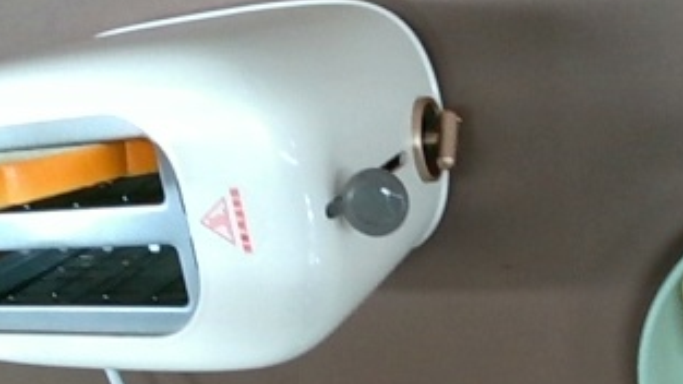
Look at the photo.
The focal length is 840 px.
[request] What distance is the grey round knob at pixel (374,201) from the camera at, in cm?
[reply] 28.9cm
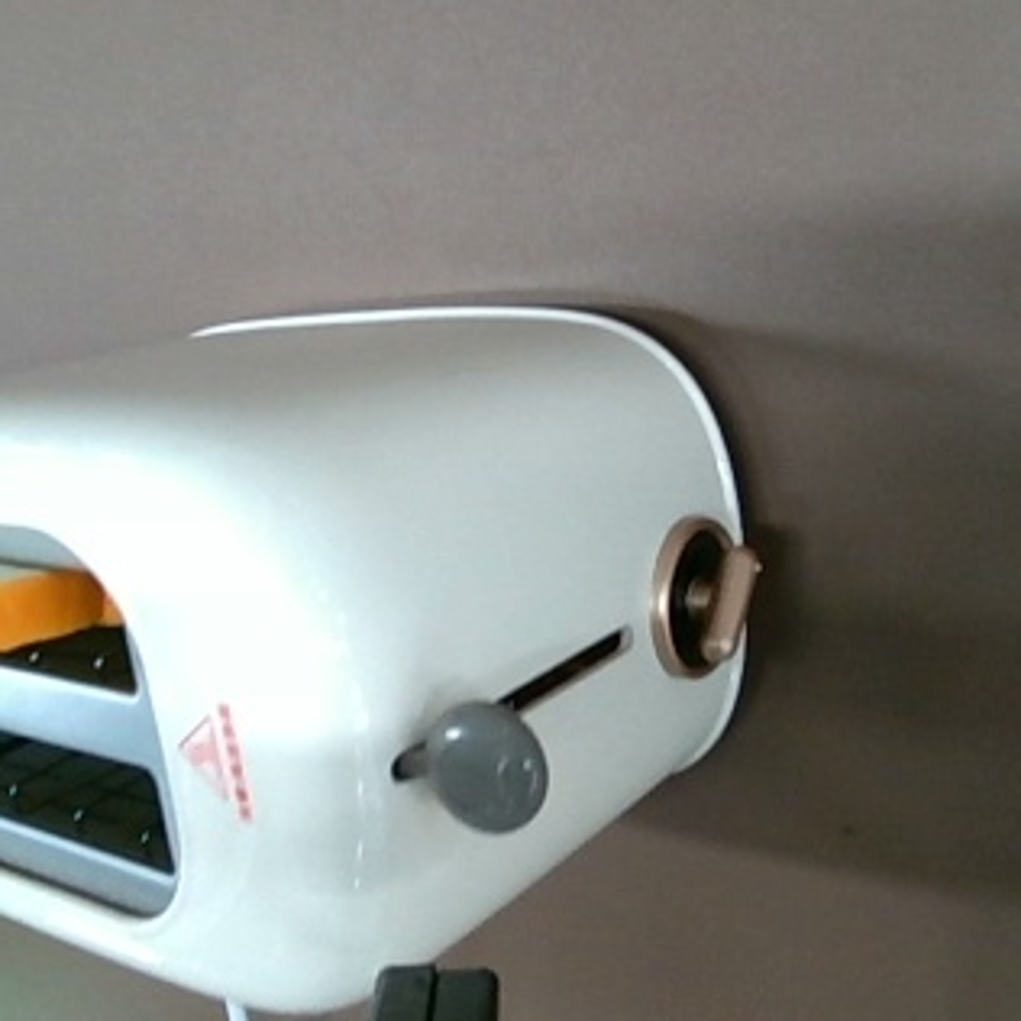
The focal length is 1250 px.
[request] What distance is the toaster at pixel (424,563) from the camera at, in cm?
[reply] 22.9cm
